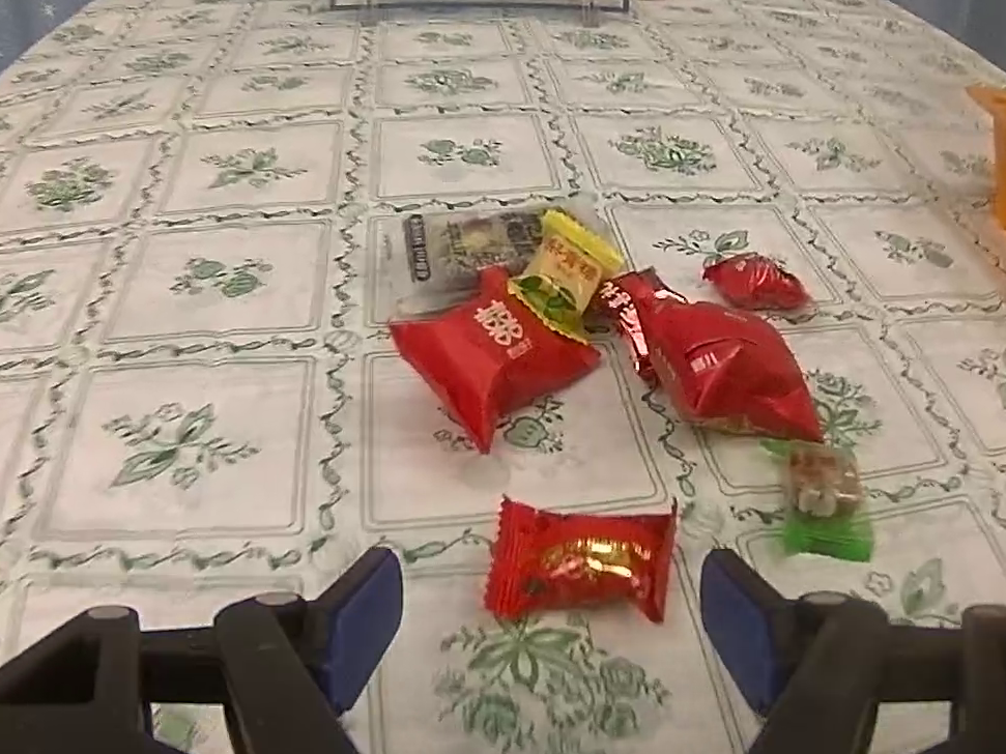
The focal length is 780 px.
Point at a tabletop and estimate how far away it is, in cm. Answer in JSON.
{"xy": [56, 299], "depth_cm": 26.1}
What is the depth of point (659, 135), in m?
0.38
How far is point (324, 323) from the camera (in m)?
0.26
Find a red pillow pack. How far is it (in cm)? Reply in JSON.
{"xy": [493, 364], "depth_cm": 21.7}
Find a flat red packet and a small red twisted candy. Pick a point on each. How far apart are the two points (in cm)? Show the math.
Flat red packet: at (580, 571), depth ≈ 18.2 cm
Small red twisted candy: at (756, 283), depth ≈ 27.6 cm
Difference in the image plane ≈ 10.6 cm
Depth difference = 27.6 - 18.2 = 9.4 cm
Total distance = sqrt(difference in the image plane^2 + depth difference^2) = sqrt(10.6^2 + 9.4^2) = 14.2 cm
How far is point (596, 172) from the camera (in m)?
0.35
